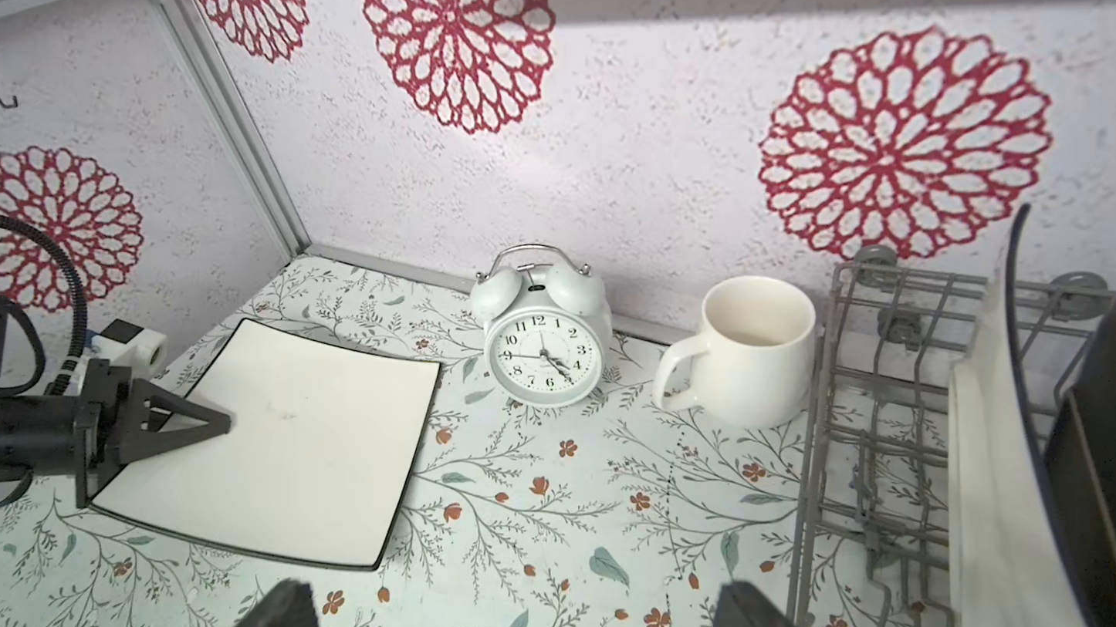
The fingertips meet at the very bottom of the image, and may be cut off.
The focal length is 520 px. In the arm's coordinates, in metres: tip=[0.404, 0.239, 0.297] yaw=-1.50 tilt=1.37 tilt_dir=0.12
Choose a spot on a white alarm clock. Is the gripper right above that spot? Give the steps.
White alarm clock: at (539, 307)
Going straight down, the gripper lands: below the picture
Error right in the picture: about -0.017 m
Error up in the picture: about 0.285 m
Picture right, in the arm's axes = (cos(yaw), sin(yaw)) = (cos(-1.50), sin(-1.50)) = (0.071, -0.997)
Picture up, in the arm's axes = (-sin(yaw), cos(yaw)) = (0.997, 0.071)
Move = error right * picture right + error up * picture up = -0.017 * (0.071, -0.997) + 0.285 * (0.997, 0.071) = (0.283, 0.037) m
Target = tip + move = (0.404, 0.239) + (0.283, 0.037) = (0.687, 0.276) m
Length of the move = sqrt(0.283^2 + 0.037^2) = 0.285 m
Lined up (within 0.02 m)? 0.285 >= 0.02, so no
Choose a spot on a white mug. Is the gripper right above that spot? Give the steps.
White mug: at (750, 352)
Going straight down, the gripper lands: below the picture
Error right in the picture: about 0.131 m
Error up in the picture: about 0.240 m
Picture right, in the arm's axes = (cos(yaw), sin(yaw)) = (cos(-1.50), sin(-1.50)) = (0.071, -0.997)
Picture up, in the arm's axes = (-sin(yaw), cos(yaw)) = (0.997, 0.071)
Move = error right * picture right + error up * picture up = 0.131 * (0.071, -0.997) + 0.240 * (0.997, 0.071) = (0.249, -0.114) m
Target = tip + move = (0.404, 0.239) + (0.249, -0.114) = (0.653, 0.125) m
Length of the move = sqrt(0.249^2 + (-0.114)^2) = 0.274 m
Lined up (within 0.02 m)? 0.274 >= 0.02, so no
